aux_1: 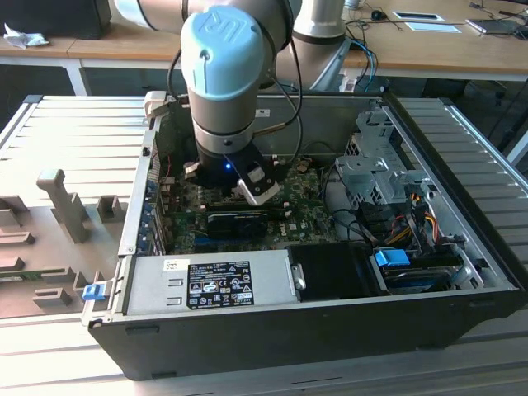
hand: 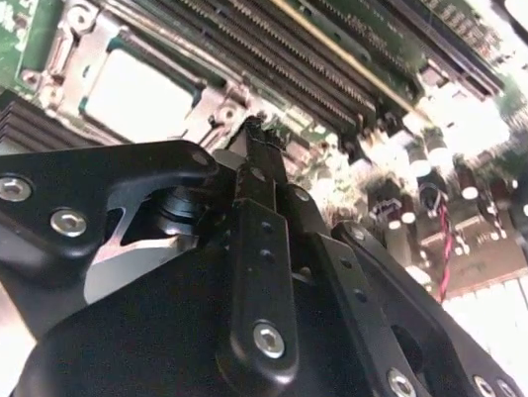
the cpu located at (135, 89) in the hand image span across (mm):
42
